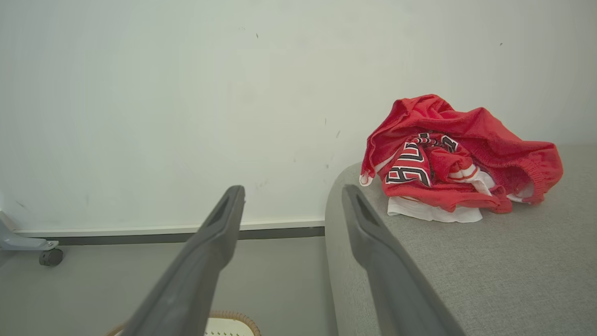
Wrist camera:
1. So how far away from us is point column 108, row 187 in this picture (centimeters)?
I'd estimate 75.1 cm.
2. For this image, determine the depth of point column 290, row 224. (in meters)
Looks like 0.775 m.
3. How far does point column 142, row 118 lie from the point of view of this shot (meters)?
Around 0.662 m.
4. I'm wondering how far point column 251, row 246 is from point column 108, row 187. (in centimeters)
That's roughly 47.9 cm.
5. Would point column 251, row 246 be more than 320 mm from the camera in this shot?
Yes.
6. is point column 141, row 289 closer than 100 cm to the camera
Yes.
